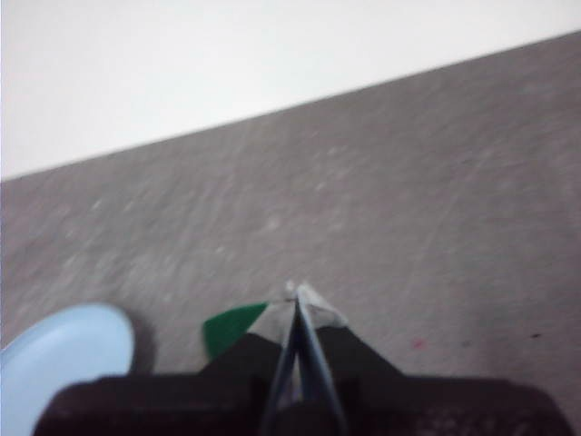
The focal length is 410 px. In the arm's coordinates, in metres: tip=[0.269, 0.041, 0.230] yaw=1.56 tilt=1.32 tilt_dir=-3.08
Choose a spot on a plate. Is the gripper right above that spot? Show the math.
Plate: at (83, 342)
Spot straight below the gripper: below the picture
Gap right in the picture ≈ -0.301 m
Gap up in the picture ≈ 0.195 m
Picture right, in the arm's axes = (cos(yaw), sin(yaw)) = (cos(1.56), sin(1.56)) = (0.011, 1.000)
Picture up, in the arm's axes = (-sin(yaw), cos(yaw)) = (-1.000, 0.011)
Move = gap right · picture right + gap up · picture up = -0.301 · (0.011, 1.000) + 0.195 · (-1.000, 0.011) = (-0.198, -0.299) m
New position = tip + move = (0.269, 0.041) + (-0.198, -0.299) = (0.071, -0.258) m
Length of the move = √((-0.198)² + (-0.299)²) = 0.359 m
Lined up (within 0.02 m)? 0.359 ≥ 0.02, so no
